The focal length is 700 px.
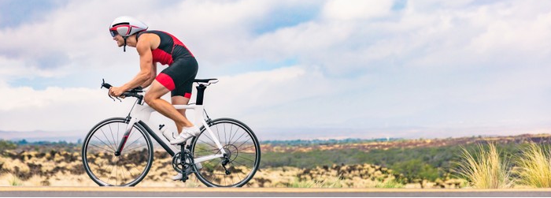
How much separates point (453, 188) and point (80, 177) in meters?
4.70

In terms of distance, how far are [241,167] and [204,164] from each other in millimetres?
458

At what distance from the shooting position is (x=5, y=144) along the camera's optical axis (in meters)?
11.0

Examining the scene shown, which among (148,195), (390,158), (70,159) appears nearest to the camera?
(148,195)

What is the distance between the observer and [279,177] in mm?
9332

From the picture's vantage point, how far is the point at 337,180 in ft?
27.5

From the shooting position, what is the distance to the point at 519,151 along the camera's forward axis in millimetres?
8717

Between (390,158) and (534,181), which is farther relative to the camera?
(390,158)

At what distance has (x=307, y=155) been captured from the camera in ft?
43.6

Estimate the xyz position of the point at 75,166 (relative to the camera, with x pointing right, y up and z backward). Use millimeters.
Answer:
(-2749, -918, -9631)

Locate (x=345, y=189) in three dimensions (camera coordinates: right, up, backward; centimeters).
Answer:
(75, -98, -763)

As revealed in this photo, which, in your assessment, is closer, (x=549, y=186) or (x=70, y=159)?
(x=549, y=186)

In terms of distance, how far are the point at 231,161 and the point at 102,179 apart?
144cm

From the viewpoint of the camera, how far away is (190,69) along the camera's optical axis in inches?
291

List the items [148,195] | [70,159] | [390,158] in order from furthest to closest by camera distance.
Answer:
1. [390,158]
2. [70,159]
3. [148,195]

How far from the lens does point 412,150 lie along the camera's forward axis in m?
14.4

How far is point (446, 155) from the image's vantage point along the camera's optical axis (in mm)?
13100

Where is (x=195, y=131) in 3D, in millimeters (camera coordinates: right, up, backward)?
(-852, -344, -7501)

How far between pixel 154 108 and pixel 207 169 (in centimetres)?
91

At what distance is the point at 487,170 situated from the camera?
27.2 feet

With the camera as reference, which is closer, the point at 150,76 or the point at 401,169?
the point at 150,76

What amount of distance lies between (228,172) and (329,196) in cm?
111

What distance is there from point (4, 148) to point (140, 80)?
14.5ft
